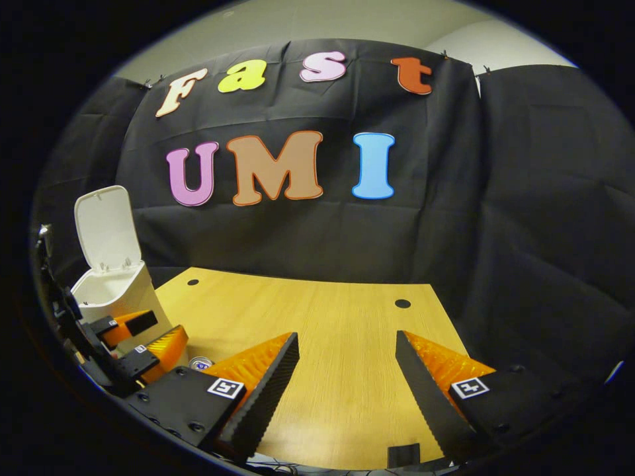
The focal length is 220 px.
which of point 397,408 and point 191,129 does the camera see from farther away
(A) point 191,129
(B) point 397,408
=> A
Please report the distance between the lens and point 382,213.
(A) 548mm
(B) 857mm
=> B
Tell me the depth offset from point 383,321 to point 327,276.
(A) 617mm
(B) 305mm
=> B
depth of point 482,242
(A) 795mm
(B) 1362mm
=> A
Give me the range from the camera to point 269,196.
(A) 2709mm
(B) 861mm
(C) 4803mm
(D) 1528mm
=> B
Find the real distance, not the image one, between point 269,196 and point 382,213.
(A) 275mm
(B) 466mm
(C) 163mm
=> B
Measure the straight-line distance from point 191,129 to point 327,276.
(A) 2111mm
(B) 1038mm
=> B
